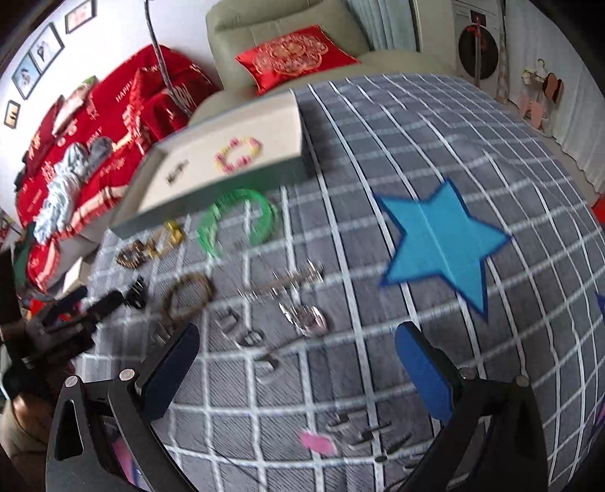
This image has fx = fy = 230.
<question>For this image, is the camera closer to the surface at (266, 437) or not, when compared with the surface at (447, 245)? True or false?</question>
<answer>True</answer>
<question>Would you say the surface at (320, 318) lies more than 20 centimeters from where the camera is? True or false?</question>
<answer>False</answer>
<question>Let me know the depth of the surface at (321, 342).</question>
<answer>About 14.8 centimeters from the camera.</answer>
<question>farther from camera: the surface at (356, 448) than the surface at (150, 243)? True or false?</question>
<answer>False</answer>
<question>Using depth, how far is the surface at (447, 245) from the surface at (256, 158)?</question>
<answer>It comes to 23.2 centimeters.</answer>
<question>For this image, determine the depth of the surface at (256, 158).</question>
<answer>Around 26.8 centimeters.</answer>
<question>If I drew a straight line from the surface at (150, 243) to the surface at (320, 318), how long would it be?</question>
<answer>Around 22.5 centimeters.</answer>
<question>The surface at (266, 437) is how far from the surface at (321, 342)?</question>
<answer>~7.9 centimeters</answer>
